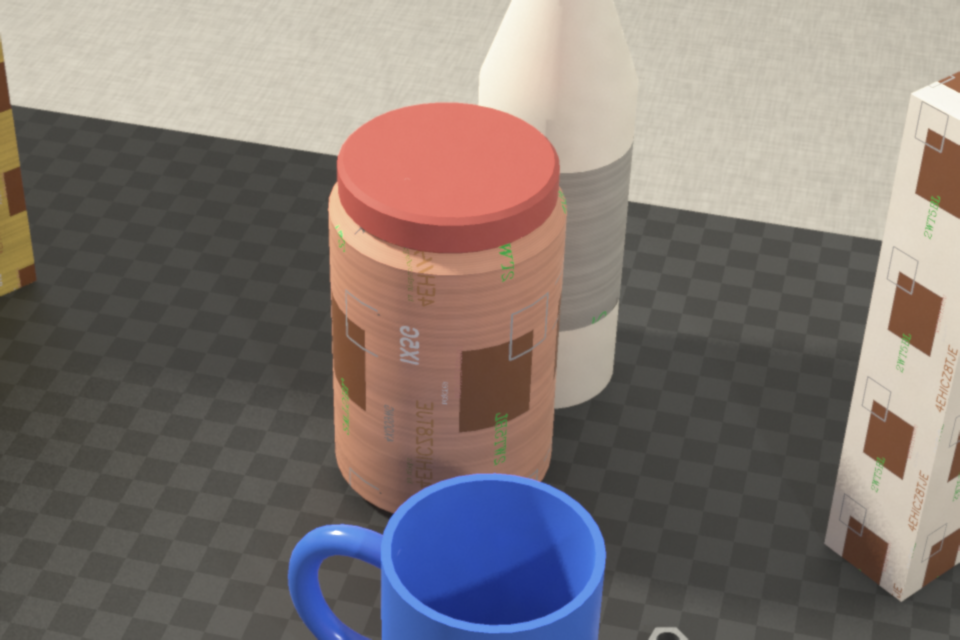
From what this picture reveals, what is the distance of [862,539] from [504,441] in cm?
13.7

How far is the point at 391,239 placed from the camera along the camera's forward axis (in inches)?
25.01

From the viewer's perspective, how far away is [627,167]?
716 mm

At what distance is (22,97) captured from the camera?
265.5cm

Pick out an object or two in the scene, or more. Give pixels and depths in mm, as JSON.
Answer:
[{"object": "jar", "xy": [444, 298], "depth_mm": 640}]

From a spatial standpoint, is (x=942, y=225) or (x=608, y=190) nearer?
(x=942, y=225)

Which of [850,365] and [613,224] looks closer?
[613,224]

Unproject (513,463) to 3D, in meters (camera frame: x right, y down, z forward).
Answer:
(0.012, 0.054, 0.699)

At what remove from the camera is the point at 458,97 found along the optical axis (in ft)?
8.81

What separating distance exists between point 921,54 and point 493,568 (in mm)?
2339

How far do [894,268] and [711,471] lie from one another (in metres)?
0.15

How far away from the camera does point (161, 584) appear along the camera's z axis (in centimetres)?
68.3

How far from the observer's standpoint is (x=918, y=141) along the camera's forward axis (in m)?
0.59

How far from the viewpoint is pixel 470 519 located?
2.016 feet

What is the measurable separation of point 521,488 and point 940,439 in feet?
0.48

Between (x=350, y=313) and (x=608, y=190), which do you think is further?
(x=608, y=190)

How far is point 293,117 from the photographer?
2.63m

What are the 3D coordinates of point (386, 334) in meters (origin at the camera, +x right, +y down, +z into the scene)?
(-0.033, 0.005, 0.656)
